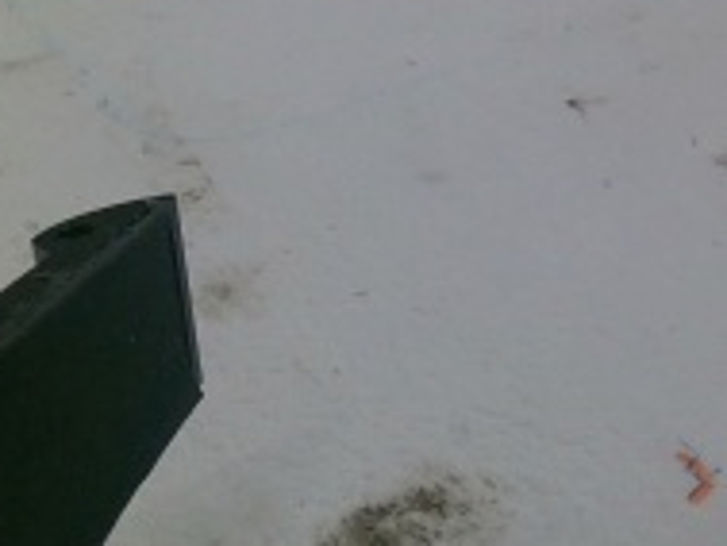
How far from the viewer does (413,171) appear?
0.751 ft

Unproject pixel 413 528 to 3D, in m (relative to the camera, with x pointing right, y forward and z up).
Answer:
(0.009, 0.147, -0.044)

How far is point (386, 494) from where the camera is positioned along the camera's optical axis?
15.2 cm

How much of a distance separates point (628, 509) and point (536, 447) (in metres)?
0.021

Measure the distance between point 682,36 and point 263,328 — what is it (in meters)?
0.200

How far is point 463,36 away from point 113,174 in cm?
13.0

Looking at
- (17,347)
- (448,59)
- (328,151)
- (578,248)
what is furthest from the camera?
(448,59)

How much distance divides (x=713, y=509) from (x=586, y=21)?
0.211 m

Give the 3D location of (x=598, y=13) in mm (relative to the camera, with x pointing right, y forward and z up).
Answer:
(90, 308, 100)

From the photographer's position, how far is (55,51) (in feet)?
0.949

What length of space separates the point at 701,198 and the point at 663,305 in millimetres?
47

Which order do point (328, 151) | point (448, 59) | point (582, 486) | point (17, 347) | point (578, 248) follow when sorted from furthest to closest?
point (448, 59)
point (328, 151)
point (578, 248)
point (582, 486)
point (17, 347)

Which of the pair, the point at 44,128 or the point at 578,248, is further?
the point at 44,128

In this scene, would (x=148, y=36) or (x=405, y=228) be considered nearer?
(x=405, y=228)

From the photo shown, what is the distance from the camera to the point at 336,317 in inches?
7.37

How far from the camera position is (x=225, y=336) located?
0.604ft

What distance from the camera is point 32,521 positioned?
0.070 metres

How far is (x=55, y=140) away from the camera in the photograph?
9.75 inches

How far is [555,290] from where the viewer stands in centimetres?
18.9

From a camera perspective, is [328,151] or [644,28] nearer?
[328,151]

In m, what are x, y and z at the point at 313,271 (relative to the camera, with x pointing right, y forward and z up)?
(-0.011, 0.199, 0.001)

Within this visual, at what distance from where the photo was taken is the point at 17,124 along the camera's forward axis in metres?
0.254

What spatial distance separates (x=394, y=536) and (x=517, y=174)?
0.373 ft
